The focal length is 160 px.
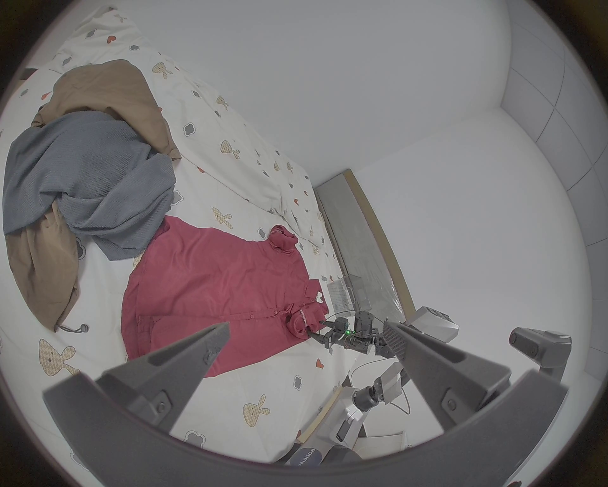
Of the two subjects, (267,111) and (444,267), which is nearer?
(267,111)

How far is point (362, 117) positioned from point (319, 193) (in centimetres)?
77.4

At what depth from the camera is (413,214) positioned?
48.01 inches

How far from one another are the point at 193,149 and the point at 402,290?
4.753 feet

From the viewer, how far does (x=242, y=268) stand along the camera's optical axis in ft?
1.455

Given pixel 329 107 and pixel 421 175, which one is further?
pixel 421 175

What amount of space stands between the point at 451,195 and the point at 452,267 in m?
0.612

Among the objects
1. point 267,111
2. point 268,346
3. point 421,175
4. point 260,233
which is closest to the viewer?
point 268,346

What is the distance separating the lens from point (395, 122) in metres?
0.999

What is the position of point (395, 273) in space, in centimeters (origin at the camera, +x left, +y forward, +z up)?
(-70.1, 115.1, -22.7)

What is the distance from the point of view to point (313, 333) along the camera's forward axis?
514 millimetres

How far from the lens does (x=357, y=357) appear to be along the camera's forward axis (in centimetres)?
85.7

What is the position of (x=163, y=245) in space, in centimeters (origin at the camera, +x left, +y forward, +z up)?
(28.2, 26.8, -0.2)

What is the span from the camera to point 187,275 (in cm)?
29.3

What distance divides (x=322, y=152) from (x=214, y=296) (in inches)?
48.70

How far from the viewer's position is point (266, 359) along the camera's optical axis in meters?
0.378

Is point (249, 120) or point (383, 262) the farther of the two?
point (383, 262)

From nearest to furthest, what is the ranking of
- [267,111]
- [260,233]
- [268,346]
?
[268,346]
[260,233]
[267,111]

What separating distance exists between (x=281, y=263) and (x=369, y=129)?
1.194 m

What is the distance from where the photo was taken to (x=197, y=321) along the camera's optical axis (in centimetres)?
27.6

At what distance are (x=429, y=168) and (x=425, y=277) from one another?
0.978m

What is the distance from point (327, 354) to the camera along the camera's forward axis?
62.0cm

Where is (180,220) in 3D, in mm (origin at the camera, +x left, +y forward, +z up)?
(289, 328, 56)
